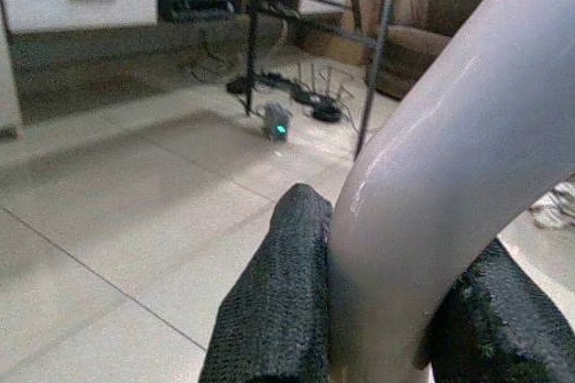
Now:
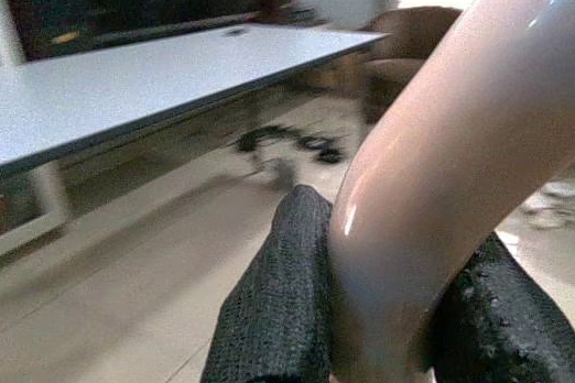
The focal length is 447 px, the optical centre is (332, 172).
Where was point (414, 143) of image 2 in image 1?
moved
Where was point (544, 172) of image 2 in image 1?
on the gripper
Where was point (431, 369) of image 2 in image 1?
on the gripper
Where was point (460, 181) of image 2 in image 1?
moved
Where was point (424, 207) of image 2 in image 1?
moved
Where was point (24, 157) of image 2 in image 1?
out of view
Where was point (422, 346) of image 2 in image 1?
on the gripper
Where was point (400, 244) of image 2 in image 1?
moved
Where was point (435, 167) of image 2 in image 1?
moved
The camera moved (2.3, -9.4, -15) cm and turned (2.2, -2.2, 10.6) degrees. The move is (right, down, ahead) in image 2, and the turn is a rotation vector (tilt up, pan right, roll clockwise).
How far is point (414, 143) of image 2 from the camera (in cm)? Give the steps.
In image 1: it moved, so can't triangulate
Depth by eye ≈ 6.5 cm
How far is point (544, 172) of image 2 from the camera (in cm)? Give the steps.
In image 1: it moves with the camera, so can't triangulate
Depth by eye ≈ 6.4 cm
